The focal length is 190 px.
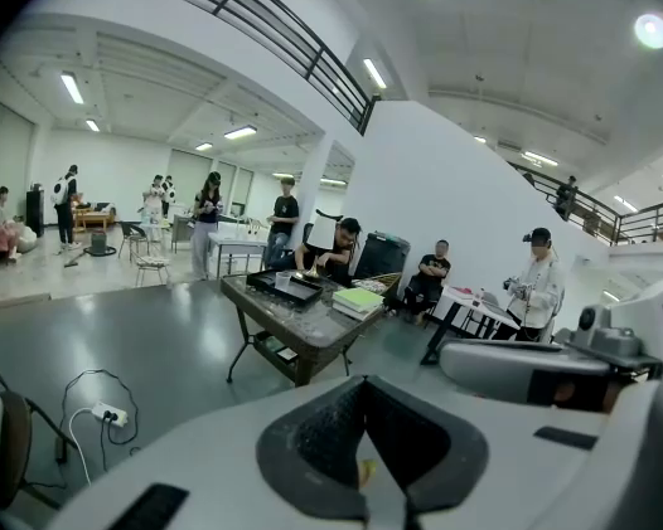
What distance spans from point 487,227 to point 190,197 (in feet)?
22.428

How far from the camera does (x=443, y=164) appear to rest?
2.537 m

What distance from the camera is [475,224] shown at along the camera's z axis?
7.580 ft

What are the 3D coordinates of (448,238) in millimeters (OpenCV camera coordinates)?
(1730, -432, 2539)

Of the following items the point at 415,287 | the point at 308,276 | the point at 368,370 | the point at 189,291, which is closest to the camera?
the point at 308,276

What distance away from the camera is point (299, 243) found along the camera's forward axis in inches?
117.34

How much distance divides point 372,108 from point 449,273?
11.406ft

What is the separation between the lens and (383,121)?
3.062m

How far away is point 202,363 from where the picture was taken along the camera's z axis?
41.08 inches

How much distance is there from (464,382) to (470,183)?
3.271m

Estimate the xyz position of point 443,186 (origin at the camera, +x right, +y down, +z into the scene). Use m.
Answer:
(1.674, -1.250, 2.557)

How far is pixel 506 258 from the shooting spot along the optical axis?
207.0cm

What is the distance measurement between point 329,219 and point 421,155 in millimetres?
2693

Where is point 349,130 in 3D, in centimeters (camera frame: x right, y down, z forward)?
(26.0, -238.1, 302.3)

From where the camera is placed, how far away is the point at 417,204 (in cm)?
278.3

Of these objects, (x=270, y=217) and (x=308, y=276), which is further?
(x=270, y=217)

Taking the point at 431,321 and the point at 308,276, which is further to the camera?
the point at 431,321

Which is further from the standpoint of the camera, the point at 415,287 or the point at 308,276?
the point at 415,287

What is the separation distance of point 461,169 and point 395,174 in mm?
1078

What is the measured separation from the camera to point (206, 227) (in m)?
2.454

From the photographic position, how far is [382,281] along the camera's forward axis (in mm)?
1858

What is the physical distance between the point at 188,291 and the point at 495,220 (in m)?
4.005

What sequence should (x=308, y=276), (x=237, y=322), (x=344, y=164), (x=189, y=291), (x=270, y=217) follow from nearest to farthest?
(x=308, y=276) → (x=237, y=322) → (x=189, y=291) → (x=270, y=217) → (x=344, y=164)
